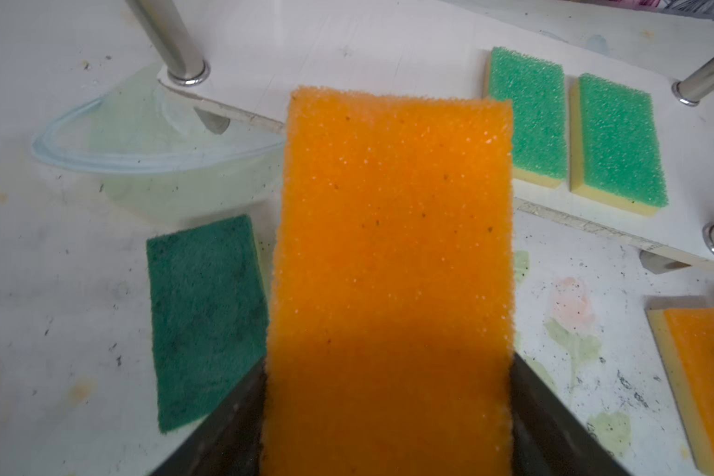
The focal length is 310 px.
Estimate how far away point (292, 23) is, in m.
0.291
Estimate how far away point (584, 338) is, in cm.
27.8
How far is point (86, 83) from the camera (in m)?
0.308
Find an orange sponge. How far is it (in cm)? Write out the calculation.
Location: (391, 337)
Edges: (273, 284), (513, 291)
Apparent span = √((513 − 273)² + (291 − 284)²) = 240 px
Real span ≈ 6.5 cm
Depth = focal length × real span ÷ apparent span = 310 × 6.5 ÷ 240 = 8.4 cm
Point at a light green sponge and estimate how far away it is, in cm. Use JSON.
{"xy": [616, 156], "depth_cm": 25.7}
